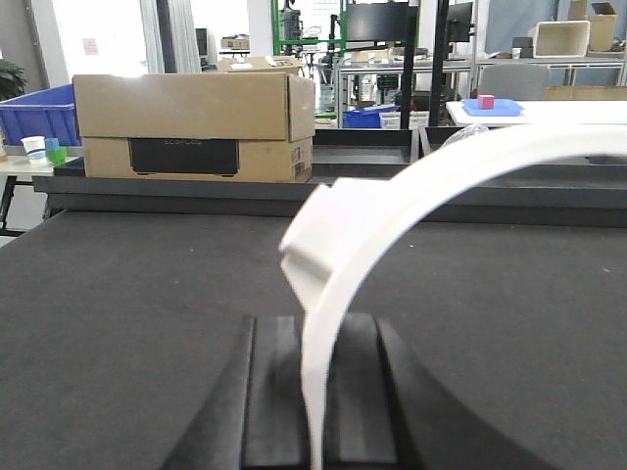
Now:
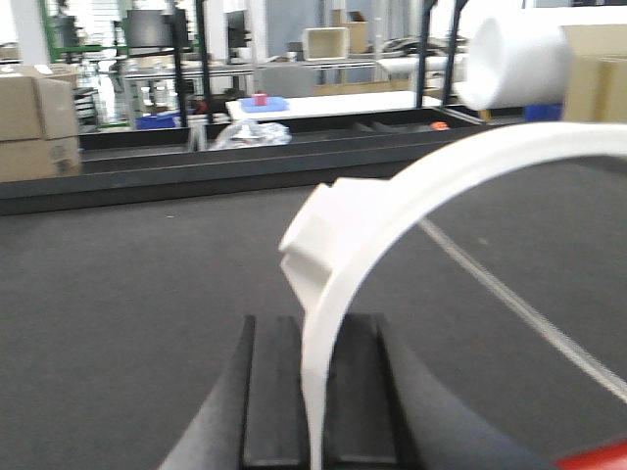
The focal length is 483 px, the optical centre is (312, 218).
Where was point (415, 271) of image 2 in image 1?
[552, 307]
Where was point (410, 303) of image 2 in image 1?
[552, 350]
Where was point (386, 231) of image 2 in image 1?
moved
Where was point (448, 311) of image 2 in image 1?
[603, 366]
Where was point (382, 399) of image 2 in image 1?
on the gripper
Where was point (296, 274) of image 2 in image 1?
moved
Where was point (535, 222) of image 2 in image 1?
out of view
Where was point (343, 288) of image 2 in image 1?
moved
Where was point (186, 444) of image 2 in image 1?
on the gripper
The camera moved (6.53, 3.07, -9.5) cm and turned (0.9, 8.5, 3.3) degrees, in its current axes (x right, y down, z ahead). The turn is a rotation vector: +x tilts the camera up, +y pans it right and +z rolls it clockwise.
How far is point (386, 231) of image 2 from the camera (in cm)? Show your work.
In image 1: it moved, so can't triangulate
Depth ~ 10.6 cm
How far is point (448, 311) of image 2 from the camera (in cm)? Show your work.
In image 1: (603, 366)
Lens distortion: small
Corrected for the turn = (603, 366) rotated by (-0.9, -8.5, -3.3) degrees = (521, 349)
Disparity in x = 521 - 448 = 73 px
Pixels from centre = 521 - 312 = 209 px
Depth = (focal length * move right - pixels from centre * move ahead) / disparity = (483 * 6.53 - 209 * (-9.5)) / 73 = (3153.99 - (-1985.5)) / 73 = 5139.49 / 73 = 70.4 cm
